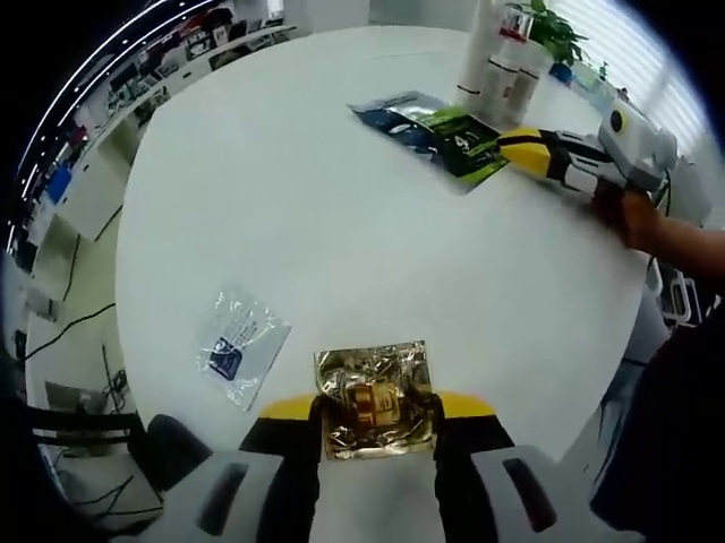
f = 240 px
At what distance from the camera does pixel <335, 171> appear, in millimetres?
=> 176
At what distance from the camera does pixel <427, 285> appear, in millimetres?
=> 142
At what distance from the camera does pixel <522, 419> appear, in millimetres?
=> 112
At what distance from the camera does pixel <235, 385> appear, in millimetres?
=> 121
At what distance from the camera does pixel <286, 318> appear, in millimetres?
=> 136
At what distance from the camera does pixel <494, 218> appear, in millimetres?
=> 159
